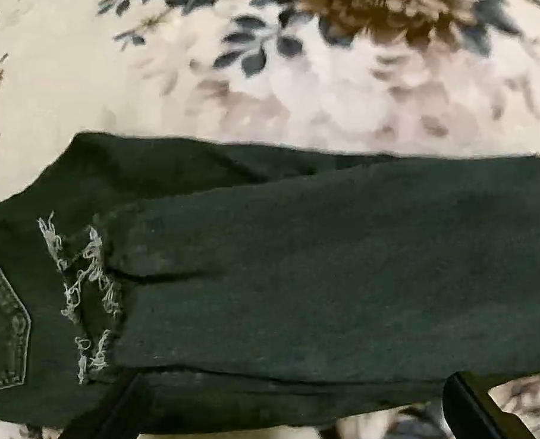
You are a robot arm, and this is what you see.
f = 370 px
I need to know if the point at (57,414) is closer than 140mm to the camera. nope
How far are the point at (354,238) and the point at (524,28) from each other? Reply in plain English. About 263mm apart.
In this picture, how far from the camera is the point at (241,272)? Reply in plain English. Looks like 219mm.
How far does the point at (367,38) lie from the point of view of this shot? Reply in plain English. It's 251mm away.
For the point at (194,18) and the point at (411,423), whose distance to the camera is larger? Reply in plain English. The point at (194,18) is the more distant one.
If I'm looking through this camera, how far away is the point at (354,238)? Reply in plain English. Approximately 214mm.
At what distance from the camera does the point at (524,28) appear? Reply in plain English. It's about 241mm away.
